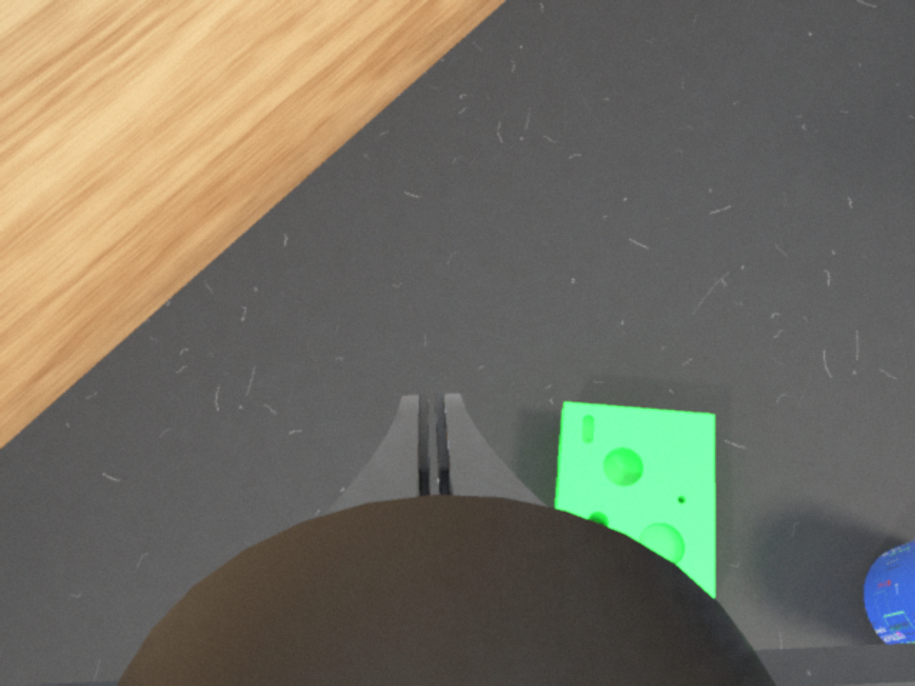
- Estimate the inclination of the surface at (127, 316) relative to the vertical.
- 0 deg.
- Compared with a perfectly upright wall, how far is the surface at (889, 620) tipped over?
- 0 deg.
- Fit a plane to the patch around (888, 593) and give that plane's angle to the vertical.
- 0 deg.
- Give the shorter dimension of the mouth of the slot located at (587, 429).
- 0.7 centimetres.
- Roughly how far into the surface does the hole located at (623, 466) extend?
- 1.6 centimetres.
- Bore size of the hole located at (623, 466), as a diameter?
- 2.3 centimetres.
